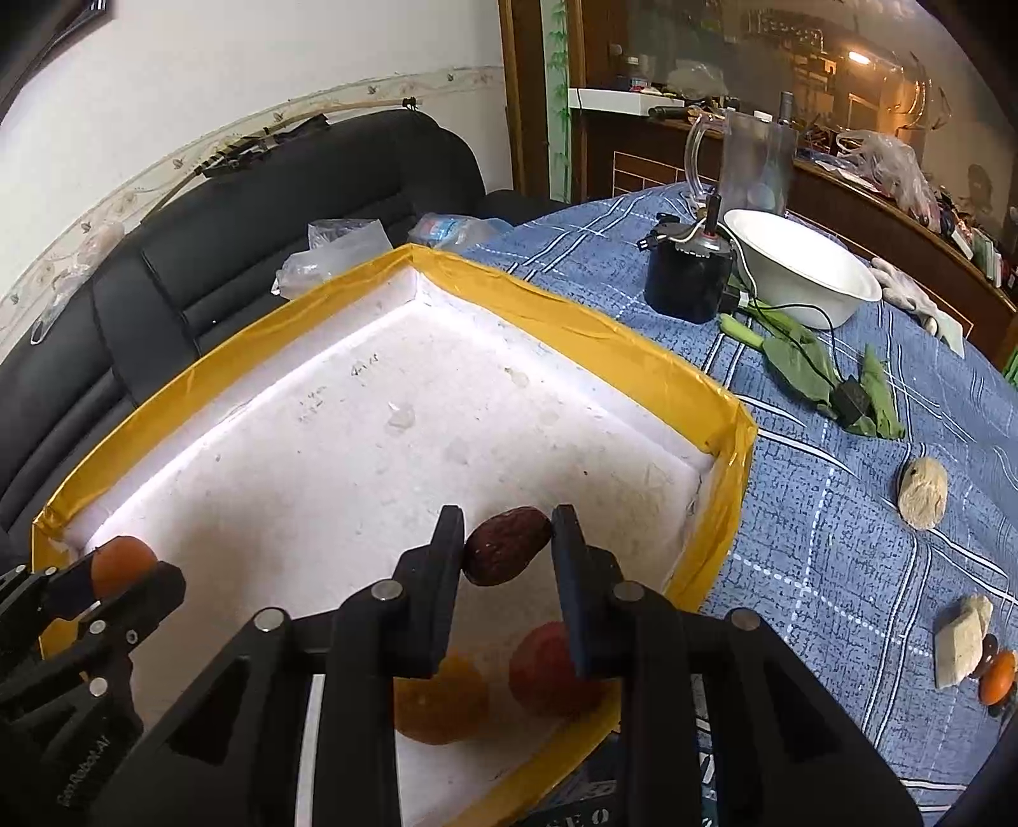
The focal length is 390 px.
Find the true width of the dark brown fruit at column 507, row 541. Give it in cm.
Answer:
1.9 cm
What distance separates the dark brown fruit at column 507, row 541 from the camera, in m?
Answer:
0.111 m
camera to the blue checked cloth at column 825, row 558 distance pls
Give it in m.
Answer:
0.128 m
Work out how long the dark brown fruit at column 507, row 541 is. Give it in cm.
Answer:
3.0 cm
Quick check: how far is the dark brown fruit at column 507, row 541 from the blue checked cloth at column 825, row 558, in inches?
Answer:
6.0 in
